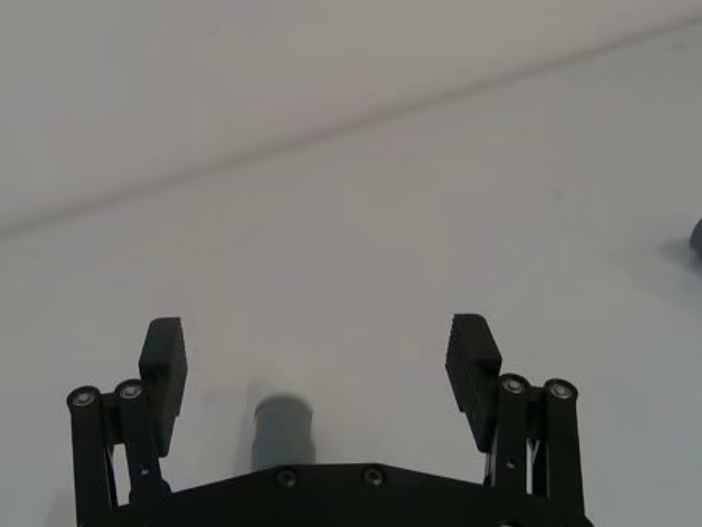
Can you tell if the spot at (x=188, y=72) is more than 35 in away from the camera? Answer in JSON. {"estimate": false}
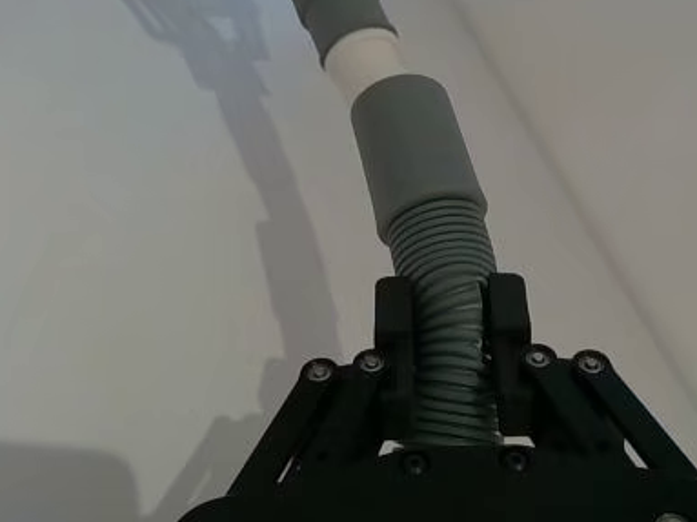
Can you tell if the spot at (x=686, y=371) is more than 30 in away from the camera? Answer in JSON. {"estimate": false}
